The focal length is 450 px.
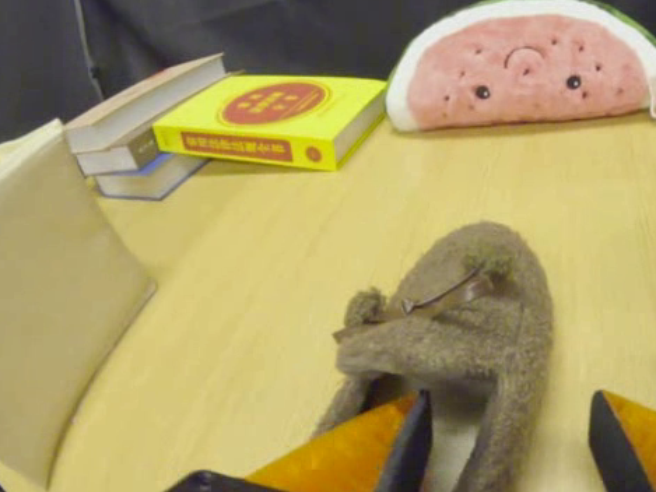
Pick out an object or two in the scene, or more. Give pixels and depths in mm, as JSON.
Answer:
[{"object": "counter", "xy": [597, 175], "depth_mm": 312}]

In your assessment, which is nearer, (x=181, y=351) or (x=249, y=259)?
(x=181, y=351)

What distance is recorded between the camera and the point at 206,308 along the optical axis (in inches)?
12.98

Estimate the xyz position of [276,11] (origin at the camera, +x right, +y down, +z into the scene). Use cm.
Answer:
(-14.5, -48.5, 75.4)

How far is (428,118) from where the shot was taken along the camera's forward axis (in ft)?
1.478

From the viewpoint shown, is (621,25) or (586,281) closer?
(586,281)

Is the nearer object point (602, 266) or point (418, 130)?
point (602, 266)

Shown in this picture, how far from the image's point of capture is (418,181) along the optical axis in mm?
394

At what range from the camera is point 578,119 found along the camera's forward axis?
1.331ft

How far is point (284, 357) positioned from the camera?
260 mm

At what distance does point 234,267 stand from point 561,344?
255mm

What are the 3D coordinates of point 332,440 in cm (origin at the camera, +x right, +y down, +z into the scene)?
(-0.5, 6.5, 12.3)

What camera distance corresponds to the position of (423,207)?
0.351 m

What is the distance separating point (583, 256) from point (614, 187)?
0.098 meters

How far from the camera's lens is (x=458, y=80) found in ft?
1.326

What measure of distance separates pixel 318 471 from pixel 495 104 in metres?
0.414

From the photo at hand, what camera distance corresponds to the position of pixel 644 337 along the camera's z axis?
6.96 inches

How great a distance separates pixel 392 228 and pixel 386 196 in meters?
0.058
